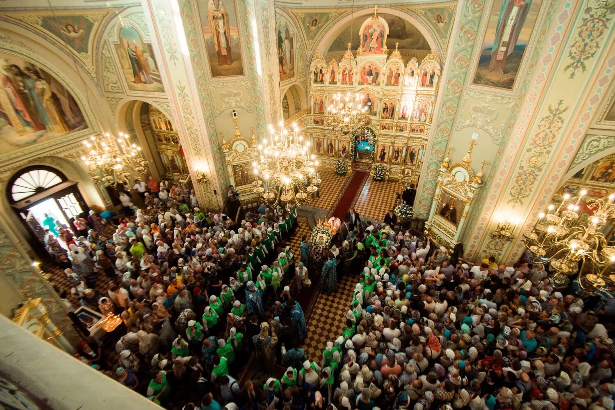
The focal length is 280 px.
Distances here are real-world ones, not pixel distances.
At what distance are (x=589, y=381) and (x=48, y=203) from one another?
1592 centimetres

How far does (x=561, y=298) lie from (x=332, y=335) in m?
5.32

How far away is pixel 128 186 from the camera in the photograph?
12352mm

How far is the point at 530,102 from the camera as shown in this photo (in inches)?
247

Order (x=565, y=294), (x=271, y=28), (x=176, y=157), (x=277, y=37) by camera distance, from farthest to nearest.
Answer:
(x=176, y=157) > (x=277, y=37) > (x=271, y=28) > (x=565, y=294)

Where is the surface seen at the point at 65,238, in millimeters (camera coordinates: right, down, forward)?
(-8265, 1141, 9461)

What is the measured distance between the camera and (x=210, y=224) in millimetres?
10750

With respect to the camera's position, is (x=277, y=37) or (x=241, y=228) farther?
(x=277, y=37)

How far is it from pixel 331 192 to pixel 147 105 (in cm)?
964

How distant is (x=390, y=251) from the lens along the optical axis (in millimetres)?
7859

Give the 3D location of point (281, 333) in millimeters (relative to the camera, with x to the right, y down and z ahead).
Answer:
(-607, 2961, 6363)

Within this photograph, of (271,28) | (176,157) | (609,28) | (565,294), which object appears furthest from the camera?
(176,157)

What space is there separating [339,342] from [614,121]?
7157 millimetres

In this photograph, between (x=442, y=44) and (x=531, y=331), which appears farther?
(x=442, y=44)

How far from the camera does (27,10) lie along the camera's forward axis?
830cm

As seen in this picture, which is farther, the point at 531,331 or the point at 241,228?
the point at 241,228

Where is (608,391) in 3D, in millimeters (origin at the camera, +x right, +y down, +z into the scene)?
(4701, 2913, 4332)

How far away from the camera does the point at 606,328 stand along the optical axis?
6.02 metres

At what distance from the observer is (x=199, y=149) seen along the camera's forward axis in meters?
10.5

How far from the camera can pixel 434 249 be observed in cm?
905

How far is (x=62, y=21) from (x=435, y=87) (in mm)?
14401

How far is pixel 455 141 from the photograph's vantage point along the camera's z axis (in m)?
8.32

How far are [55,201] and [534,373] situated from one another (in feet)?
49.1
